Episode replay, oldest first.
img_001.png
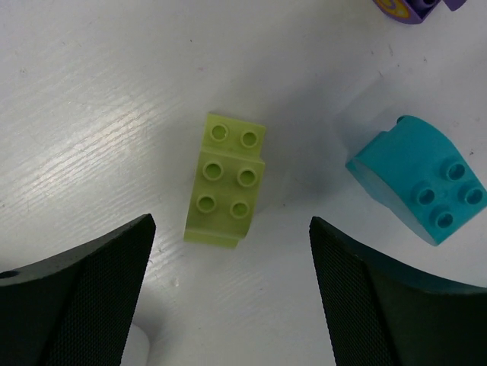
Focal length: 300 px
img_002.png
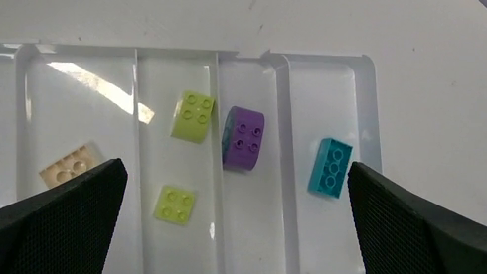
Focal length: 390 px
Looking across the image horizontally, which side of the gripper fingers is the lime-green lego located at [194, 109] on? Left.
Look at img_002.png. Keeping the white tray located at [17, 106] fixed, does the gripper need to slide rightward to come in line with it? Nope.
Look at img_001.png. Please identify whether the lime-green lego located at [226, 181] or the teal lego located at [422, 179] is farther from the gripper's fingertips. The teal lego.
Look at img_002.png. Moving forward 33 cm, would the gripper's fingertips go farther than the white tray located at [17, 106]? Yep.
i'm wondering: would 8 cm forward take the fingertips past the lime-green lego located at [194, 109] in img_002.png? Nope.
